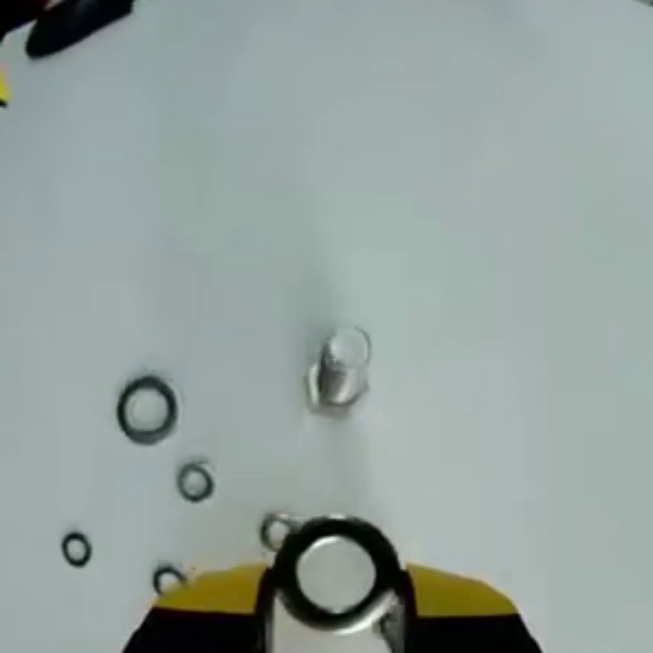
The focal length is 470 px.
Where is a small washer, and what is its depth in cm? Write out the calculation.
Location: (148, 390)
Opposite edges: (147, 374), (147, 445)
Size in the image = 445 - 374 = 71 px
Actual size: about 3.7 cm
Distance from the camera = focal length * actual size / size in the image = 470 * 3.7 / 71 = 24.5 cm
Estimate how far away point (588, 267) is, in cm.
25.9
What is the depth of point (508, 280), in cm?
25.4
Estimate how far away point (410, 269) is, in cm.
25.4
